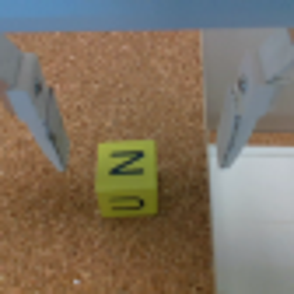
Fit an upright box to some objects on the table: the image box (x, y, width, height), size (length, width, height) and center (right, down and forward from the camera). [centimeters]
- yellow letter cube: [94, 140, 64, 77]; [3.6, 3.6, 3.4]; [-1.2, 2.1, 23.0] cm

